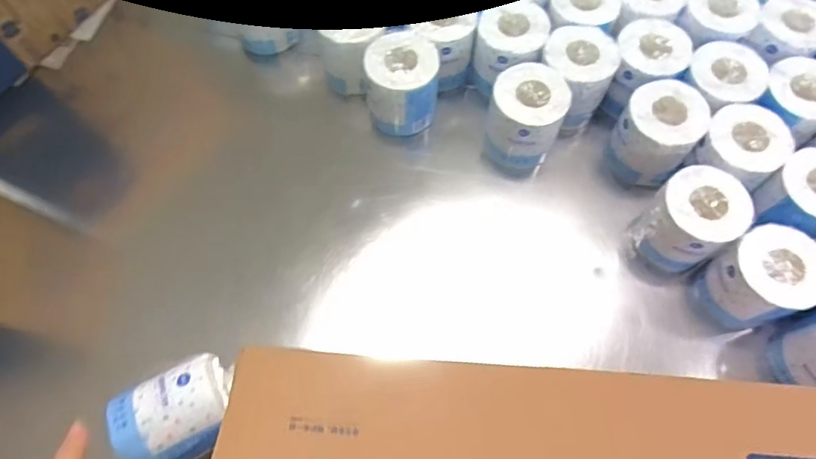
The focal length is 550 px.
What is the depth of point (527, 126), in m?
0.695
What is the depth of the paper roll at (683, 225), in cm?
66.7
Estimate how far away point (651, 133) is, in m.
0.668
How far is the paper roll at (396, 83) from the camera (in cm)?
76.1
